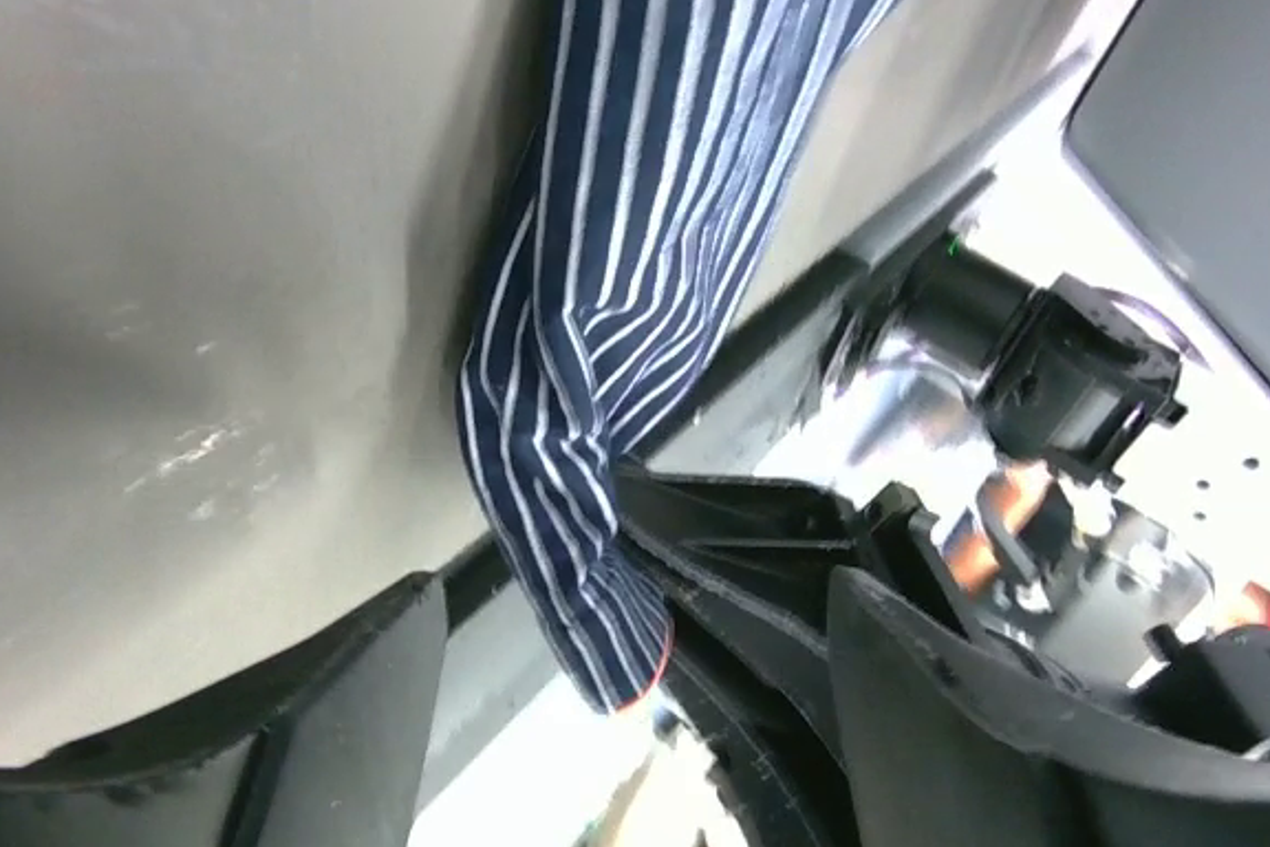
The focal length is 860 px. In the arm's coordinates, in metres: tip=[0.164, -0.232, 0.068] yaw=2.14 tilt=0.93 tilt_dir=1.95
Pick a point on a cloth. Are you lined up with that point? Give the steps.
Cloth: pixel (695, 56)
Going straight down, the gripper lands at: (393, 422)
Offset right in the picture: about 0.063 m
Offset up in the picture: about 0.054 m
Picture right, in the arm's axes = (cos(yaw), sin(yaw)) = (cos(2.14), sin(2.14)) = (-0.539, 0.842)
Picture up, in the arm's axes = (-sin(yaw), cos(yaw)) = (-0.842, -0.539)
Move = offset right * picture right + offset up * picture up = 0.063 * (-0.539, 0.842) + 0.054 * (-0.842, -0.539) = (-0.079, 0.024) m
Goal = tip + move = (0.164, -0.232) + (-0.079, 0.024) = (0.085, -0.208) m
Length of the move = sqrt((-0.079)^2 + 0.024^2) = 0.083 m
Lined up (within 0.02 m)? 0.083 >= 0.02, so no
